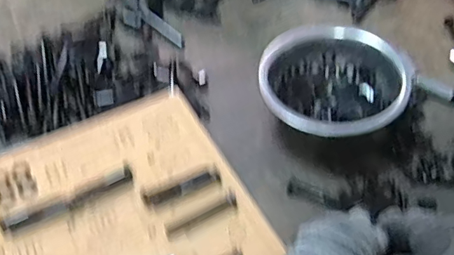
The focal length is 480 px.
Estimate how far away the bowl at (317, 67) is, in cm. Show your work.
Edges: (257, 82), (414, 82)
True size: about 19.0 cm
Size in the image = 414 - 257 = 157 px
Depth = focal length * true size / size in the image = 480 * 19.0 / 157 = 58.1 cm
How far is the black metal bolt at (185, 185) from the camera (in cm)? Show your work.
Edges: (143, 201), (219, 173)
True size: about 8.5 cm
Size in the image = sqrt((219 - 143)^2 + (201 - 173)^2) = 81 px
Depth = focal length * true size / size in the image = 480 * 8.5 / 81 = 50.4 cm
